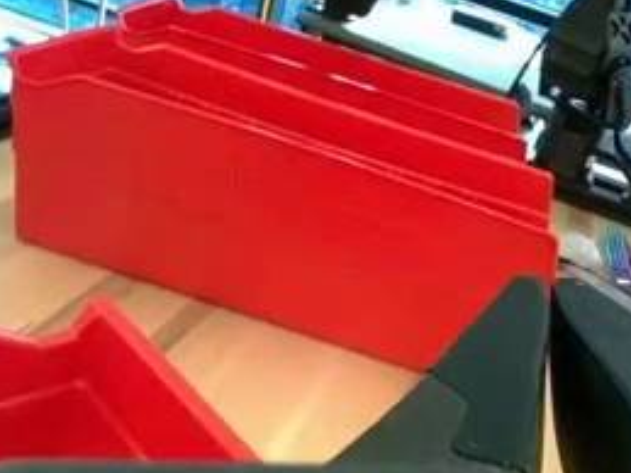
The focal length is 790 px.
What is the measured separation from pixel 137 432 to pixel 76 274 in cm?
21.2

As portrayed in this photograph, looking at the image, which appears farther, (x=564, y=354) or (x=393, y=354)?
(x=393, y=354)

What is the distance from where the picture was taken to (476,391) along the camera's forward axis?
72 millimetres

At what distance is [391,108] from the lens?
52.1 cm

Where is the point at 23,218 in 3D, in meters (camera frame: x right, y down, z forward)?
(-0.148, -0.011, 0.443)

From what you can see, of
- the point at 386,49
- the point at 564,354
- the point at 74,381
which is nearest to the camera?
the point at 564,354

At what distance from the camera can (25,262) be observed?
0.436 m

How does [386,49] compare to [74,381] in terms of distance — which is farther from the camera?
[386,49]

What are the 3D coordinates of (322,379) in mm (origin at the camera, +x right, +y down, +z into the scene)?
(6, 70, 402)

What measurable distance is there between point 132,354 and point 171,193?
0.616ft

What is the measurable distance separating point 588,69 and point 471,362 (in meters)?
0.653

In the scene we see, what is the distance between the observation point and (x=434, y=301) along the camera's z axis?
40.2cm

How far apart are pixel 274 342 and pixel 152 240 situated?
0.082m

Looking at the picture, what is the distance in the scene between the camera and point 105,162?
0.416 metres

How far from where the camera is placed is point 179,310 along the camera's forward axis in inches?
16.79

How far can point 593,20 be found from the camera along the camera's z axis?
66.1 cm

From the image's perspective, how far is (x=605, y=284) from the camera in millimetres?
596

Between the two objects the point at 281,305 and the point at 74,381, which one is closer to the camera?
the point at 74,381

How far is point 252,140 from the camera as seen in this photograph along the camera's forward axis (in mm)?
390

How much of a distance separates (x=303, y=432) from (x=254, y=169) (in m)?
0.127

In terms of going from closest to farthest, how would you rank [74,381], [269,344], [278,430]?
[74,381], [278,430], [269,344]

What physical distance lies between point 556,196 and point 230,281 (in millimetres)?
443

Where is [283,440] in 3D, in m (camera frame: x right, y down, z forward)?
(-0.012, 0.088, 0.359)
